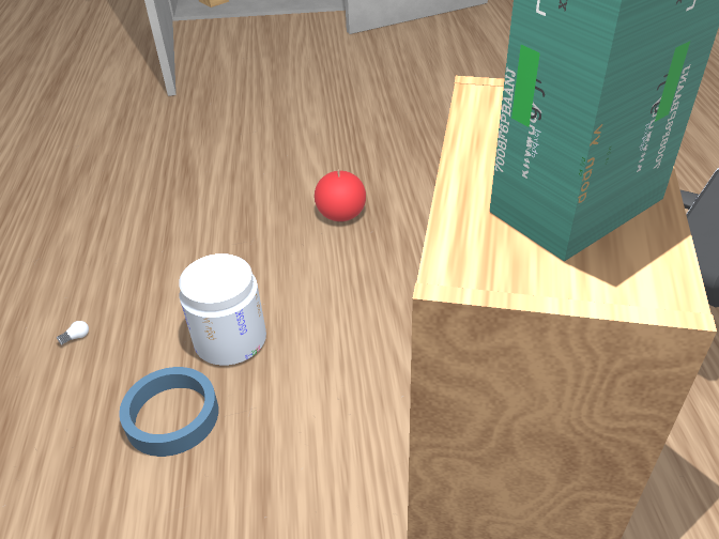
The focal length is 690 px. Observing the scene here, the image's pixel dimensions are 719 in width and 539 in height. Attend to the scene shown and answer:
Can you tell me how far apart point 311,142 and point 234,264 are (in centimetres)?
42.4

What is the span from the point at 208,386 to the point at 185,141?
1.764 feet

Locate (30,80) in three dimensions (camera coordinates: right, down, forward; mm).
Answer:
(-611, -351, 1313)

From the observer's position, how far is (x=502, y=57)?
133.3cm

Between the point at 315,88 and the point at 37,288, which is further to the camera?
the point at 315,88

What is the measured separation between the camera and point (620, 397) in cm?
39.1

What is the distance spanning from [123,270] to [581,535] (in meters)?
0.654

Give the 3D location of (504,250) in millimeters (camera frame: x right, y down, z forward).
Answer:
(84, -11, 396)

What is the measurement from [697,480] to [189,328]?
541 millimetres

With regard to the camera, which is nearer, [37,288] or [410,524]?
[410,524]

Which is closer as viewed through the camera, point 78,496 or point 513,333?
point 513,333

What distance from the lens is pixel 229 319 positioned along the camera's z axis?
2.407 feet

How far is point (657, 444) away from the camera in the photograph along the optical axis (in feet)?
1.356

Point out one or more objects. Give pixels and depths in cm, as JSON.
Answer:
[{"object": "bulb", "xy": [74, 332], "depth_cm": 81.3}, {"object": "jar", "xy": [223, 309], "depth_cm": 72.8}]

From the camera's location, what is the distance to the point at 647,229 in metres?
0.406

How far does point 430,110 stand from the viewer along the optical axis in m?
1.190

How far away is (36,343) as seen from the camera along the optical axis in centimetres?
82.2

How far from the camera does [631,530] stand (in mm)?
622
